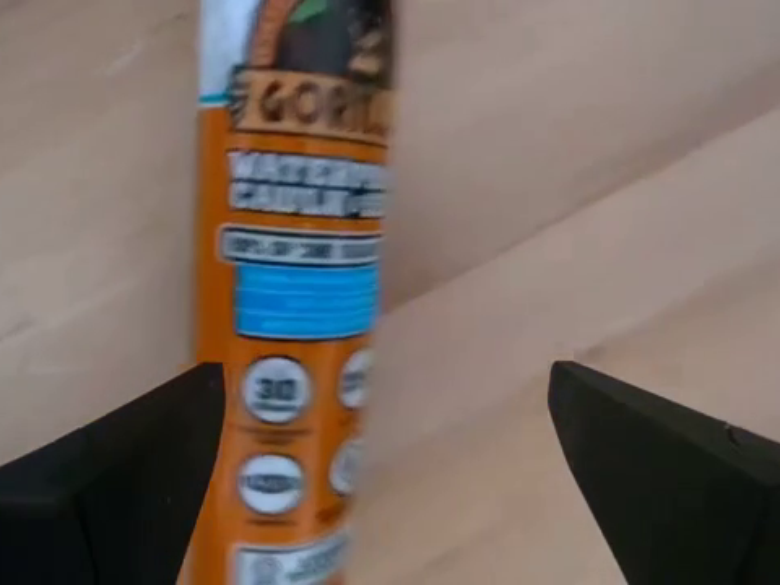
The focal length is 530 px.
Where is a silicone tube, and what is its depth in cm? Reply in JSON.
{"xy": [294, 54], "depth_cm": 10.9}
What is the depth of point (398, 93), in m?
0.158
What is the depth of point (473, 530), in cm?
19.7
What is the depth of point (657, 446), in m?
0.076
